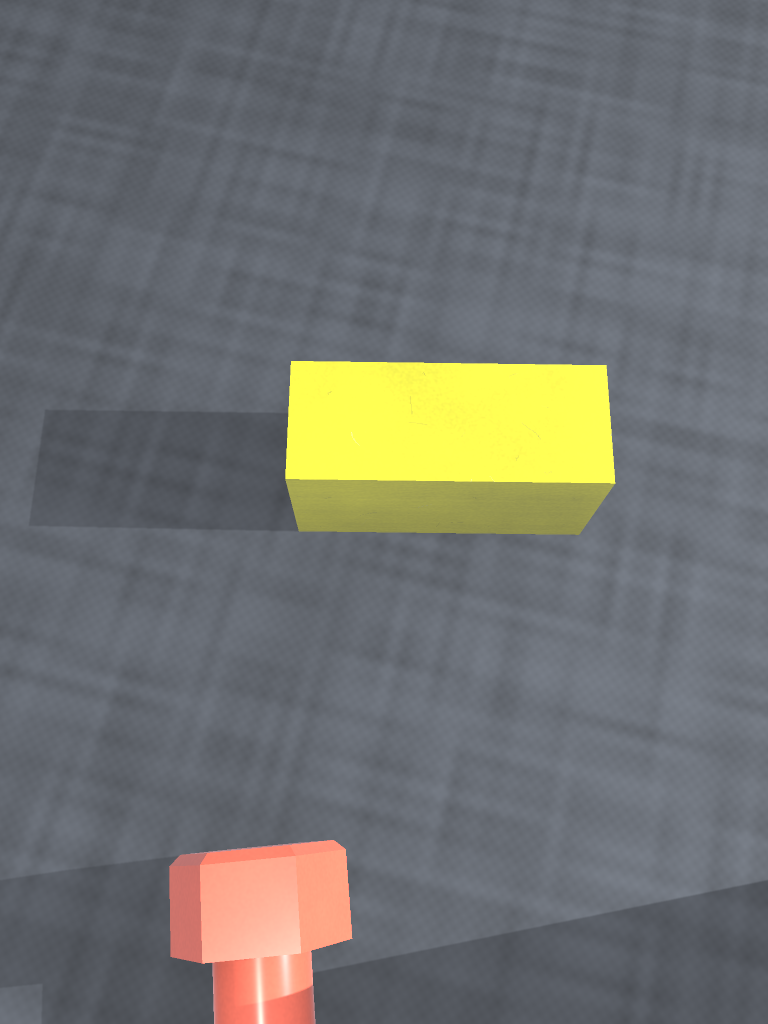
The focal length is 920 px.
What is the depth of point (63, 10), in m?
0.280
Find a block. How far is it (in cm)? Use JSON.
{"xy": [448, 447], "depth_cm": 19.6}
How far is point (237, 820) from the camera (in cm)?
20.5
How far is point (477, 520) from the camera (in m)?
0.218
